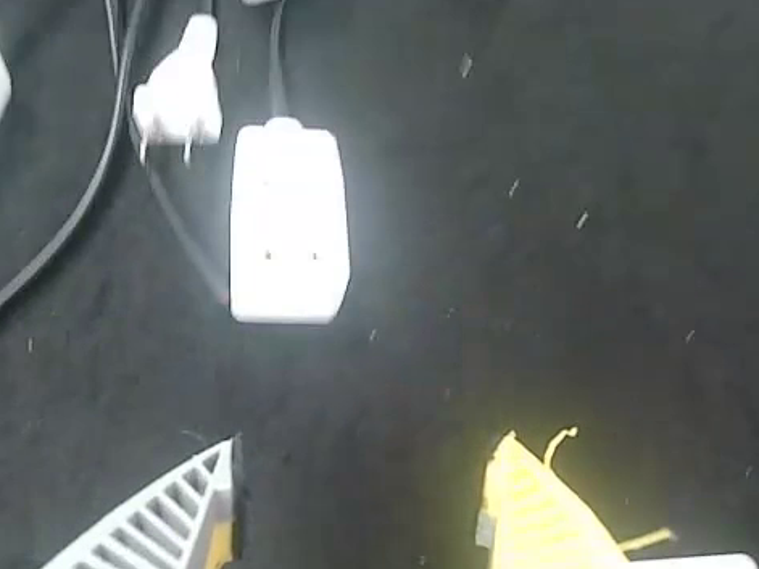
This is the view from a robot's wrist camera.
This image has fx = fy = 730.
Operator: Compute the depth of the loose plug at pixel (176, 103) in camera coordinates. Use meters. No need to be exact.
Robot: It's 0.21 m away.
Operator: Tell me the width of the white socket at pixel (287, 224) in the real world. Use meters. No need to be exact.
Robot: The white socket at pixel (287, 224): about 0.03 m.
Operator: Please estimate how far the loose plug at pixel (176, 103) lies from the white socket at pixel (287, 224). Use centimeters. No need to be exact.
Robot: Straight line: 5 cm.
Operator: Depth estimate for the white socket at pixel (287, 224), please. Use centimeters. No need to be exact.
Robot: I'd estimate 19 cm.
